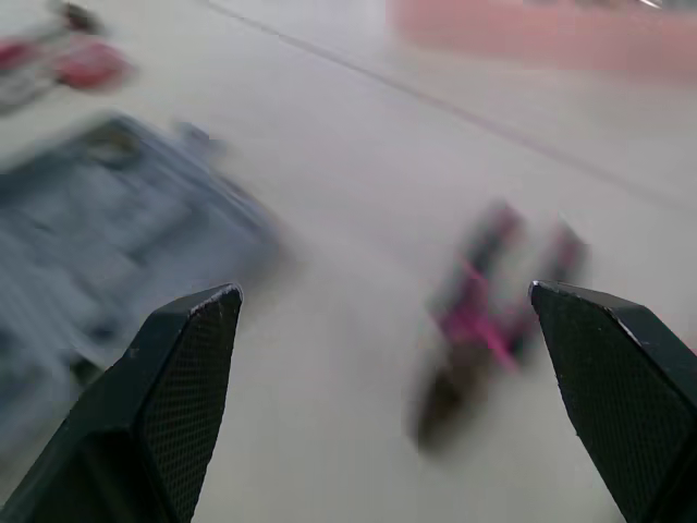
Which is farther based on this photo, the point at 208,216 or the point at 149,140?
the point at 149,140

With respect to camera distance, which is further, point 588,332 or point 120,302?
point 120,302

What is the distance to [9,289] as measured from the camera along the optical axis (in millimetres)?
227

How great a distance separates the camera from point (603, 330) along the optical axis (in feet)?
0.241

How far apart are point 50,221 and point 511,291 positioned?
28.1 centimetres

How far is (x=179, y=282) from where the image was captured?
0.751 feet

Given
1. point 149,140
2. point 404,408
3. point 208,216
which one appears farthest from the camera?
point 149,140

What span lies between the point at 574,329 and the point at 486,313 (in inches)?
5.06

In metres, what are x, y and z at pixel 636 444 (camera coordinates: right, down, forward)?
(0.044, 0.028, 0.065)

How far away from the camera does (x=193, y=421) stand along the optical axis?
0.230 feet

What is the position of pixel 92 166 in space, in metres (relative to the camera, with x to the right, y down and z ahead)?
(-0.181, -0.069, 0.295)

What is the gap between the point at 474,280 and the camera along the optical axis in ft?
0.726

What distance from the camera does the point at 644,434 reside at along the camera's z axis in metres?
0.063

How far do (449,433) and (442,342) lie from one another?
44 millimetres

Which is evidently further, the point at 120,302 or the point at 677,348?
the point at 120,302

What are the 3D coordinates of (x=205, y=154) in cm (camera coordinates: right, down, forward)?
(-10.4, -7.9, 30.5)

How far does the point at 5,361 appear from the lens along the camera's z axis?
197mm

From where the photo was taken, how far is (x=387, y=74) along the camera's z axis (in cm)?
36.4

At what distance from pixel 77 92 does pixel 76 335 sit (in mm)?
270

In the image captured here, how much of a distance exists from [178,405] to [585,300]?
73 millimetres

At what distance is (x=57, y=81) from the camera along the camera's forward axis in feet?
1.258

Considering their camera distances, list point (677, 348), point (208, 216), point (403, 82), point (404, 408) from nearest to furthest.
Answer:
point (677, 348), point (404, 408), point (208, 216), point (403, 82)
